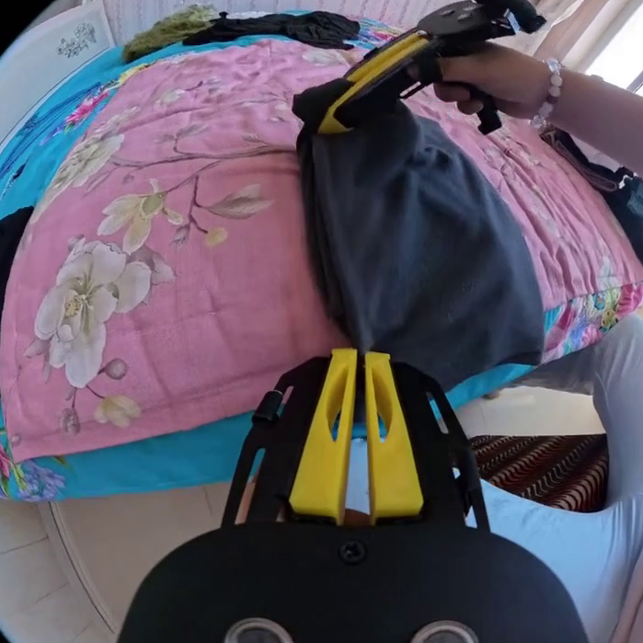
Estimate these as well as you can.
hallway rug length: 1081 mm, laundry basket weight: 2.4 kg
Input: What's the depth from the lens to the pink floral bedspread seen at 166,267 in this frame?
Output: 7.2 inches
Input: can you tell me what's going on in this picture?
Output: two black and yellow grippers, one held by a person's hand, are handling a piece of dark gray fabric over a bed with a pink floral cover.
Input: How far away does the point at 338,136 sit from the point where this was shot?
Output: 8.4 inches
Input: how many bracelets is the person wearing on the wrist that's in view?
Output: there is one bracelet on the wrist.
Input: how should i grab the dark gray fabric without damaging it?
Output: pinch the edge gently
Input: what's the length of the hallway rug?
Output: the hallway rug is 1081 mm long.
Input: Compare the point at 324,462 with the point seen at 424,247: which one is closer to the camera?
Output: the point at 324,462
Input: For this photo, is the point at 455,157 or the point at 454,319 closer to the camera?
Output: the point at 454,319
